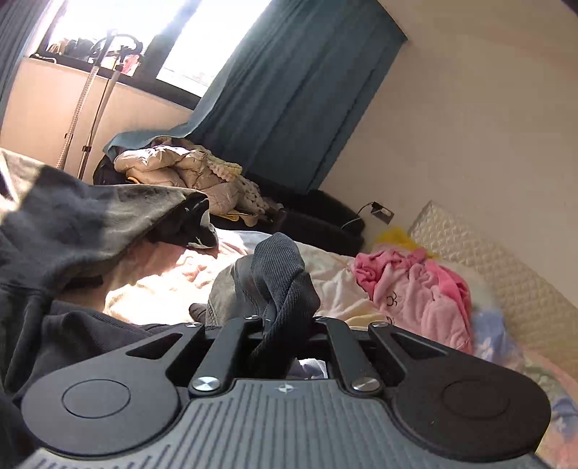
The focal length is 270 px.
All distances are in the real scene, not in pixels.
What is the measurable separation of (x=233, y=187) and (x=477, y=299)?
1.173 m

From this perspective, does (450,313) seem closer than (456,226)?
Yes

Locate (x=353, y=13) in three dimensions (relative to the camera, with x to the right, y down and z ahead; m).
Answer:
(0.511, -1.711, 1.444)

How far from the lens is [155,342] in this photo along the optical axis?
7.9 centimetres

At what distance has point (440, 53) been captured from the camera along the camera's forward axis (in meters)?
1.506

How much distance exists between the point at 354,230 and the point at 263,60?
125.2 cm

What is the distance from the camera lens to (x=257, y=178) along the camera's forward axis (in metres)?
1.880

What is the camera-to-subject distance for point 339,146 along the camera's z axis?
6.893 ft

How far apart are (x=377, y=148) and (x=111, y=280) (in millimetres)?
1943

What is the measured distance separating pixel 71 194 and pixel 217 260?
32.3 cm

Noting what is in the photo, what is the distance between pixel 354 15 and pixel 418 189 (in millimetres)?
1414

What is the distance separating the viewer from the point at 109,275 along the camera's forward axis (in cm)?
31.7

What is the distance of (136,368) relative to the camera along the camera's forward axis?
0.061m

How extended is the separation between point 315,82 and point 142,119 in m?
1.197

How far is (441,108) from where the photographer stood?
4.874 feet

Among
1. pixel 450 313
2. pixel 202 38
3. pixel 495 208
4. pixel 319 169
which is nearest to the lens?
pixel 450 313

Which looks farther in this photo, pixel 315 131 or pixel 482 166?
pixel 315 131

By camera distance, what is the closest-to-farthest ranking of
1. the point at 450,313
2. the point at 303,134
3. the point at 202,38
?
the point at 450,313 < the point at 202,38 < the point at 303,134

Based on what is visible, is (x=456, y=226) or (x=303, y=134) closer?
(x=456, y=226)

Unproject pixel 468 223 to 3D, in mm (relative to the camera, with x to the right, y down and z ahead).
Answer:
(994, -99, 1226)

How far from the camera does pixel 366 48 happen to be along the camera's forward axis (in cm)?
167.9

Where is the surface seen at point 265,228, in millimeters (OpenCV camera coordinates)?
(-108, -72, 1494)

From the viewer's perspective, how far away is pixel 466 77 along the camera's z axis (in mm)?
1336
